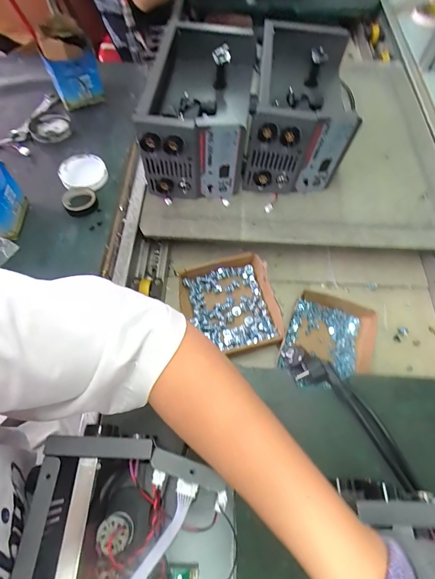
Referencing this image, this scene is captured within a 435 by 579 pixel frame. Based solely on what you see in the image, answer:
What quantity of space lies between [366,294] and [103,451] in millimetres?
524

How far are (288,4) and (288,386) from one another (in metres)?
1.188

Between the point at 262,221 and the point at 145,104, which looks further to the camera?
the point at 262,221

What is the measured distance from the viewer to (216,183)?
1.897ft

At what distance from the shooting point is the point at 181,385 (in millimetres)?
237

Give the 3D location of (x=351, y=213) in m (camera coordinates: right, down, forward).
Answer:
(0.250, -0.141, 0.594)

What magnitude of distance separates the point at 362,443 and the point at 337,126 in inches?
18.30

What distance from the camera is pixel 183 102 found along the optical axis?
0.533 metres

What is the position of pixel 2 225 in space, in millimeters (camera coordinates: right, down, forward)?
(-344, -102, 510)

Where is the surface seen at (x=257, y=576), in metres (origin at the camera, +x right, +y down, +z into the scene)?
(0.045, 0.323, 0.359)

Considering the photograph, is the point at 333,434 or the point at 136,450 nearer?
the point at 136,450

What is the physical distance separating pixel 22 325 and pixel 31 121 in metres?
0.654

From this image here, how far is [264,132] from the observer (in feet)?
1.643

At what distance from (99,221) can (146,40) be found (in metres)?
0.614

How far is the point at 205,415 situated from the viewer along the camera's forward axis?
0.786ft

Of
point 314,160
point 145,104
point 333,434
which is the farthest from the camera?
point 314,160

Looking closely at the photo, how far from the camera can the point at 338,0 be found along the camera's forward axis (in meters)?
1.299

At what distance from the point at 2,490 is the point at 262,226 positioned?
0.496 metres

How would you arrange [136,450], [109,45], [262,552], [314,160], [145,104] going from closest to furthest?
[136,450] < [262,552] < [145,104] < [314,160] < [109,45]

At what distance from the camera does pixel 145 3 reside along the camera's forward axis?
976 millimetres

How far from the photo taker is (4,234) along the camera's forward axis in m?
0.526

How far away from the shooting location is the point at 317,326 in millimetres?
564
